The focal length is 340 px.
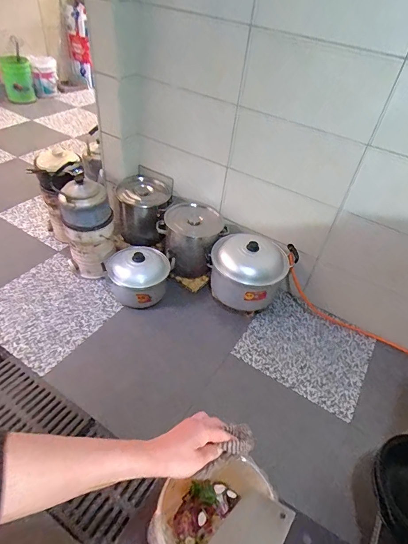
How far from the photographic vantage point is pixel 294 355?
1659 mm

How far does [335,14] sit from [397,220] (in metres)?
0.964

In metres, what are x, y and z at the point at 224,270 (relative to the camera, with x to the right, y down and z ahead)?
(0.100, -0.008, 1.657)

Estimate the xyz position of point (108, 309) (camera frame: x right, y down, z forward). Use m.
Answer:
(-0.489, 0.193, 1.733)

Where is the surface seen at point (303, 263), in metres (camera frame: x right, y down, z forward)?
(0.552, -0.048, 1.886)

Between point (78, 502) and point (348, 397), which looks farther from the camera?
point (348, 397)

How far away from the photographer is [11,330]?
5.156 feet

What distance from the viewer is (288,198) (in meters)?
1.901

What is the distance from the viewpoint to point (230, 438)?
479mm

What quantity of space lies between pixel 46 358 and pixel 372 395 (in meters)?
1.448

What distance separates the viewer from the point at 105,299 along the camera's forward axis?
5.858 feet

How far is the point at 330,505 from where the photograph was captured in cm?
118.7

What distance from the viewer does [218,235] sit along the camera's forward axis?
1.789 metres

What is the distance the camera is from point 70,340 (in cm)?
156.9

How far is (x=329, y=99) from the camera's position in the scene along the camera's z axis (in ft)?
4.777

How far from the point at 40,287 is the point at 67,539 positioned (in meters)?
1.128

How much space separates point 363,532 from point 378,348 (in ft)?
2.698

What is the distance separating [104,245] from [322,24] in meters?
1.455

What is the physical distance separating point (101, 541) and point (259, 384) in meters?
0.810

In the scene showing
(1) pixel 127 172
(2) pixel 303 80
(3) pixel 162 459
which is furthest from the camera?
(1) pixel 127 172

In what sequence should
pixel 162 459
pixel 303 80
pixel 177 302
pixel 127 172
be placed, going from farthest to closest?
pixel 127 172, pixel 177 302, pixel 303 80, pixel 162 459

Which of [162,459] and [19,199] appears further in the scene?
[19,199]

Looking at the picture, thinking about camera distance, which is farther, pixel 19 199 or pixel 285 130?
pixel 19 199
